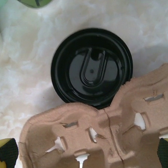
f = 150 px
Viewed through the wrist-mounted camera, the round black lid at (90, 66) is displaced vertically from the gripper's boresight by 0.9 inches up.
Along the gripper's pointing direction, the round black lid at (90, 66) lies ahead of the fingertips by 3.9 inches.
